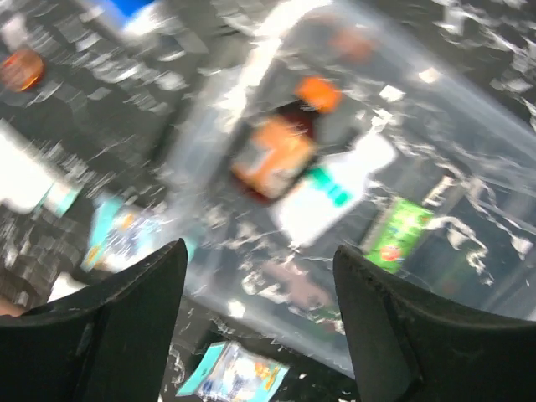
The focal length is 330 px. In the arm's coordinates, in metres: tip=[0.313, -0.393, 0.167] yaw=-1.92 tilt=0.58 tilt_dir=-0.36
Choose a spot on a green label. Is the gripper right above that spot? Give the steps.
Green label: pixel (406, 224)
Where the gripper would land: (260, 189)
Gap right in the image ≈ 0.122 m
Gap up in the image ≈ -0.034 m
Image right, in the arm's axes = (cos(yaw), sin(yaw)) = (cos(-1.92), sin(-1.92)) = (-0.342, -0.940)
Image up, in the arm's axes = (-sin(yaw), cos(yaw)) = (0.940, -0.342)
Move = gap right · image right + gap up · image up = 0.122 · (-0.342, -0.940) + (-0.034) · (0.940, -0.342) = (-0.074, -0.103) m
Target = tip + move = (0.313, -0.393) + (-0.074, -0.103) = (0.239, -0.496) m
Length of the move = √((-0.074)² + (-0.103)²) = 0.127 m
Lined up (within 0.02 m)? 0.127 ≥ 0.02, so no
